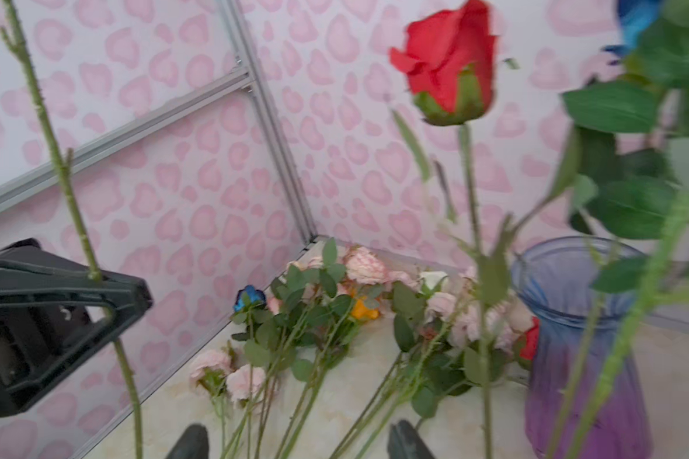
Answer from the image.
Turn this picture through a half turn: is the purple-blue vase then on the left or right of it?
left
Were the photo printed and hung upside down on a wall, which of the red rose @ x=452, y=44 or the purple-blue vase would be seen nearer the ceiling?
the purple-blue vase
